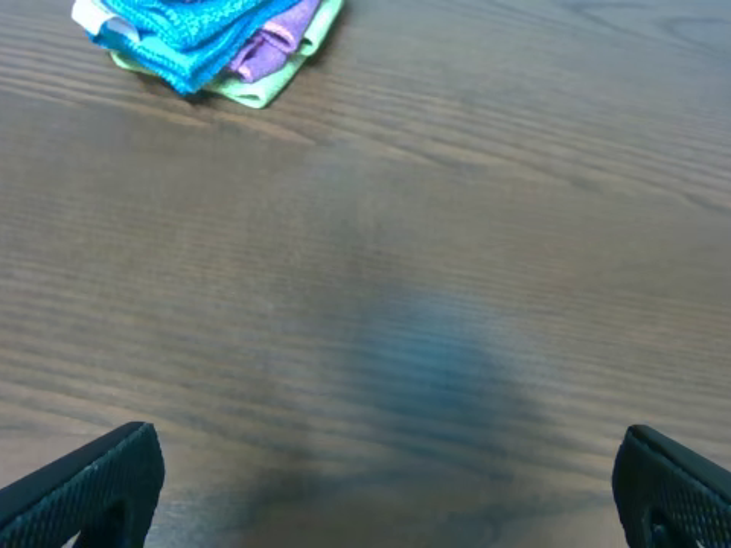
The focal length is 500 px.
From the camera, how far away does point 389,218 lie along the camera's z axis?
272mm

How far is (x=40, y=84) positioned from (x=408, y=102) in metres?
0.226

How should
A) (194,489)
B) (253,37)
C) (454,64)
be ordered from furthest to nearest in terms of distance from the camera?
(454,64) → (253,37) → (194,489)

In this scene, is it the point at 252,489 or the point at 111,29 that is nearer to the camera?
the point at 252,489

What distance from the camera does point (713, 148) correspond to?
1.149 ft

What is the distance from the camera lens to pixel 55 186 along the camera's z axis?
0.257 metres

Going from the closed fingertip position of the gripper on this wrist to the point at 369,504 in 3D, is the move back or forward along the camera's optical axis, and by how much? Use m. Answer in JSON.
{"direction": "forward", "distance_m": 0.091}

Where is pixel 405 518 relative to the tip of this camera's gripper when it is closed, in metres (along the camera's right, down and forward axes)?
(0.013, 0.058, 0.090)

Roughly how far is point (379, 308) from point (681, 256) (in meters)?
0.186

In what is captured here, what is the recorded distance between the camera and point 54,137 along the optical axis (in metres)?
0.276

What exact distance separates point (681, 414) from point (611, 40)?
1.138 ft

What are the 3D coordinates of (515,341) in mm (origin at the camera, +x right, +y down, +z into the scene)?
(72, 33, 236)

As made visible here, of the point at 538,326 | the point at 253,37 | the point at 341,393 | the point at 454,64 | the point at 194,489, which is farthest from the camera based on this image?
the point at 454,64

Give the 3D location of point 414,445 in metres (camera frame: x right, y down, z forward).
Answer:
(0.020, 0.070, 0.202)

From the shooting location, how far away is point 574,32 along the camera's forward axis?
42.5 cm

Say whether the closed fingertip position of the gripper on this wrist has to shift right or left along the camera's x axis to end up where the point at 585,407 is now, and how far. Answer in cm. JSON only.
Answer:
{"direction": "right", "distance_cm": 9.7}

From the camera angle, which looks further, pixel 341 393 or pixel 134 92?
pixel 134 92

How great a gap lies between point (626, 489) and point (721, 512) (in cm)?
2.6

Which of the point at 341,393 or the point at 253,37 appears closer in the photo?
the point at 341,393

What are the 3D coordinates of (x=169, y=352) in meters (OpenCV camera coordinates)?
(-0.083, 0.033, 0.213)

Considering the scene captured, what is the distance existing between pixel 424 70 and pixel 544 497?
29.1cm

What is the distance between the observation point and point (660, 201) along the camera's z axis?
309mm

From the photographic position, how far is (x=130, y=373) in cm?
20.5

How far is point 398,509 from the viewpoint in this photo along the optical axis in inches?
7.34

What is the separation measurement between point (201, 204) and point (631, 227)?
0.813 feet

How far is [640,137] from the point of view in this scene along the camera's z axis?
13.62 inches

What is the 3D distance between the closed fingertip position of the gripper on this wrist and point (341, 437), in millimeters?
110
